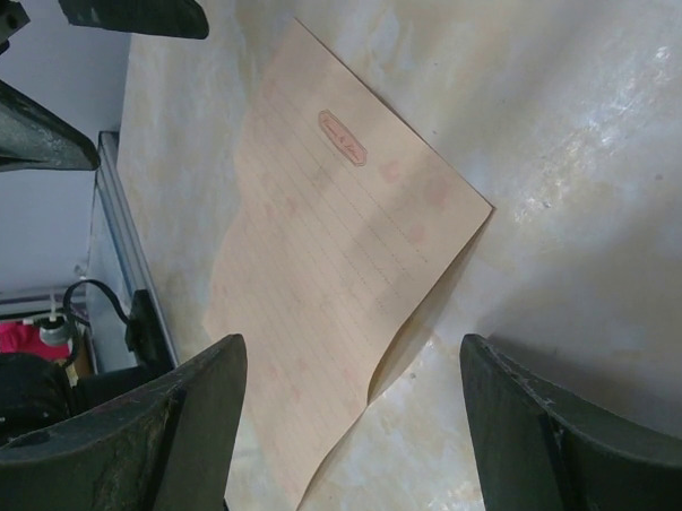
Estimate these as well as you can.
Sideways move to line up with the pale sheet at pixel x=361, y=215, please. Right 0.2 centimeters.
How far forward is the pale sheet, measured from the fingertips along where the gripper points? About 5.8 centimeters.
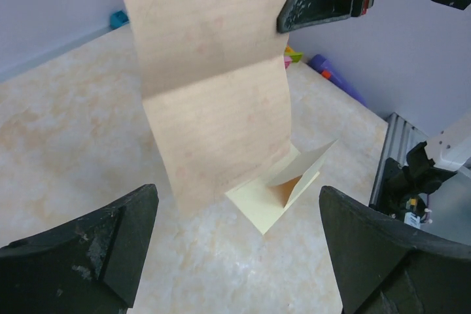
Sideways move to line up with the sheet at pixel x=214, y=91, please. Left 1.7 centimeters.
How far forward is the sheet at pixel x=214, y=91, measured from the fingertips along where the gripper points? About 10.3 centimeters.
